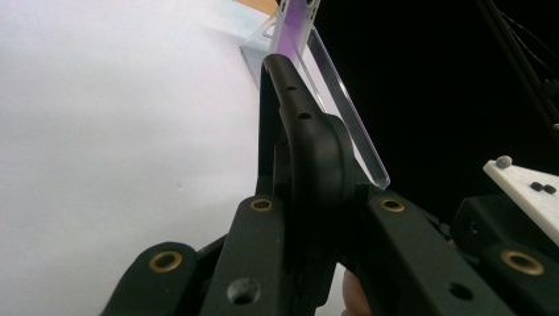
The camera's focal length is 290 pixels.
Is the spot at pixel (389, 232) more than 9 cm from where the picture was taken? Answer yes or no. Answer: No.
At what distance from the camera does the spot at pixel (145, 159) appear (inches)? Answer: ~8.6 in.
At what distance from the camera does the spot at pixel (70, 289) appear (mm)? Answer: ~155 mm.
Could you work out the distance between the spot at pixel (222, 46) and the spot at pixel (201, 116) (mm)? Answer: ~121 mm.
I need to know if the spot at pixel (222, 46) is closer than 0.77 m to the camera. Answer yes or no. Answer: Yes.
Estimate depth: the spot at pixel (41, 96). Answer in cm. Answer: ~18.1 cm.
